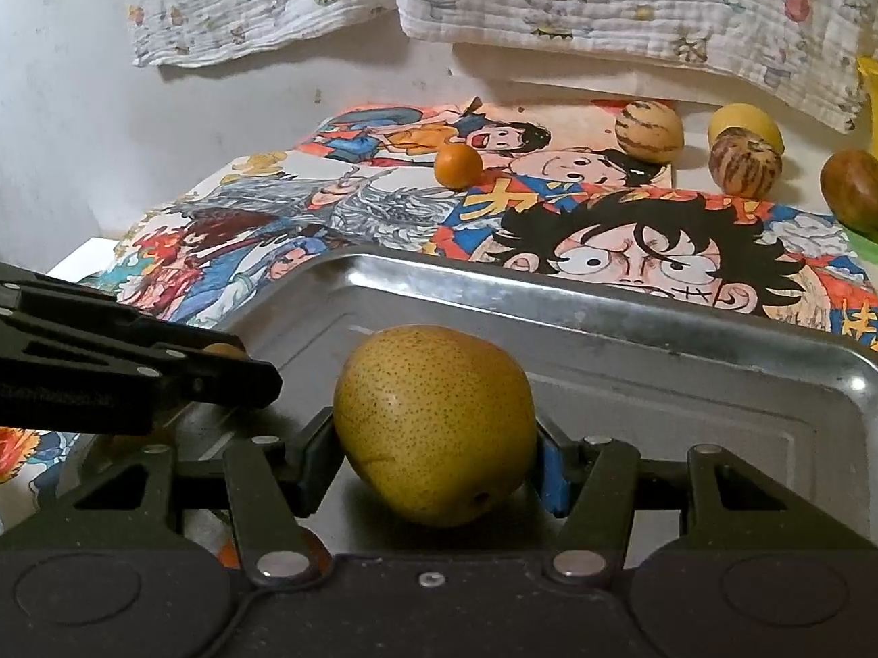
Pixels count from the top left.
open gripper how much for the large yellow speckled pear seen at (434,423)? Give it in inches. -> approximately 2.0 in
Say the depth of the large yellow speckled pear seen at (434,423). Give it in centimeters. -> approximately 11.0 cm
